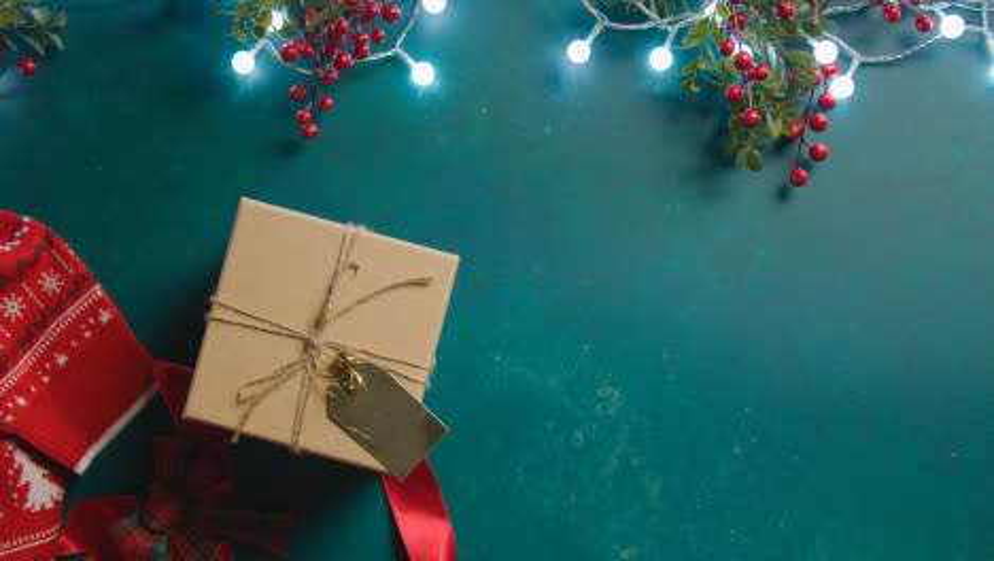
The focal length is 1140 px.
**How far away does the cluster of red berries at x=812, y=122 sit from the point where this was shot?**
about 68.1 cm

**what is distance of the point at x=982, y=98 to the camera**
about 71.4 cm

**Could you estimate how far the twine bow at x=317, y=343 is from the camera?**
about 59.4 cm

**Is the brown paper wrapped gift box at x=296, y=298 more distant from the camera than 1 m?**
no

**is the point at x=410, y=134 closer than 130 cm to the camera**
yes

